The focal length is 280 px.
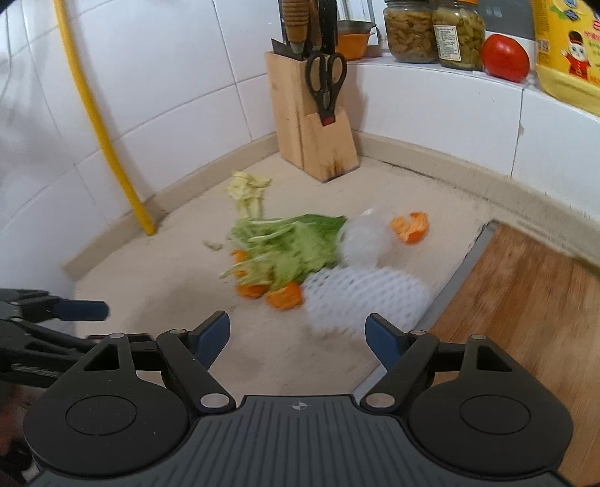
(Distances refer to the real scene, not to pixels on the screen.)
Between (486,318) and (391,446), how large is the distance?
19.7 cm

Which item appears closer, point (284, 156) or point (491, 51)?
point (491, 51)

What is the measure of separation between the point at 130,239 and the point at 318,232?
13.66 inches

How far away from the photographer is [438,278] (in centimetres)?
25.3

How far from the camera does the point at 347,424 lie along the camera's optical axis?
48mm

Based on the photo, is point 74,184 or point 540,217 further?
point 74,184

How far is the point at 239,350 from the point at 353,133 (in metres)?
0.40

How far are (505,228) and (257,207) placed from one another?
12.97 inches

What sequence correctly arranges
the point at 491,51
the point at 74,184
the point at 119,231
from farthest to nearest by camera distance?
the point at 119,231, the point at 74,184, the point at 491,51

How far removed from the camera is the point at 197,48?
35.9cm

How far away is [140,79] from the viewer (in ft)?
1.08

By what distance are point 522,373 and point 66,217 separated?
551 mm

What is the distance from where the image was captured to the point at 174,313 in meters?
0.29

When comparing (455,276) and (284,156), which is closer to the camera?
(455,276)

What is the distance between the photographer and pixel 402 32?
293 mm

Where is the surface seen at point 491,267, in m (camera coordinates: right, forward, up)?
(0.176, 0.218, -0.012)

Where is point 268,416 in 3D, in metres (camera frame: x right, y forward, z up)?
(-0.007, 0.051, -0.034)

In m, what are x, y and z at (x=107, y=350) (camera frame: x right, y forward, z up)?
(-0.062, 0.069, -0.030)

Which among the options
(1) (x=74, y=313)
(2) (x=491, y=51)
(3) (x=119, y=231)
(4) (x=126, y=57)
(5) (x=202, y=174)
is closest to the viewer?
(1) (x=74, y=313)

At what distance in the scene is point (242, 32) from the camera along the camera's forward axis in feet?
1.27

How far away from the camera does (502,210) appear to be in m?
0.30

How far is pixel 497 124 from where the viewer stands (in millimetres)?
262

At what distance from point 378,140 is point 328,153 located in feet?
0.31
